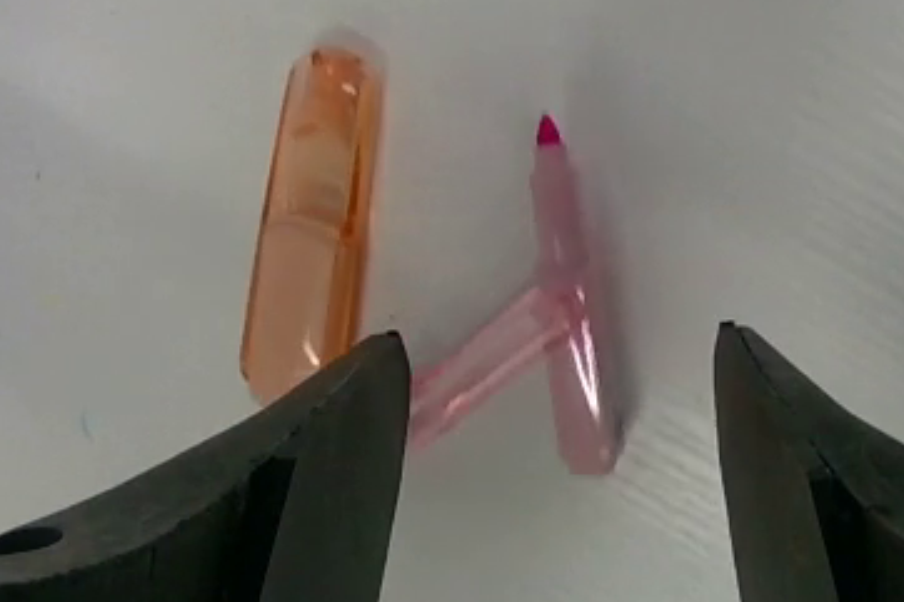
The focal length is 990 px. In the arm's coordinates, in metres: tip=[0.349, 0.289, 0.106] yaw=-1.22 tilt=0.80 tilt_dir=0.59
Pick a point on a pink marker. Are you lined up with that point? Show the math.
Pink marker: at (553, 320)
Where the gripper would land if it went straight down: (653, 271)
Offset right in the image ~ -0.023 m
Offset up in the image ~ -0.012 m
Image right, in the arm's axes = (cos(yaw), sin(yaw)) = (cos(-1.22), sin(-1.22)) = (0.344, -0.939)
Image up, in the arm's axes = (-sin(yaw), cos(yaw)) = (0.939, 0.344)
Move = offset right * image right + offset up * image up = -0.023 * (0.344, -0.939) + (-0.012) * (0.939, 0.344) = (-0.019, 0.017) m
New position = tip + move = (0.349, 0.289) + (-0.019, 0.017) = (0.330, 0.306) m
Length of the move = sqrt((-0.019)**2 + 0.017**2) = 0.025 m
Lined up (within 0.02 m)? 0.025 >= 0.02, so no
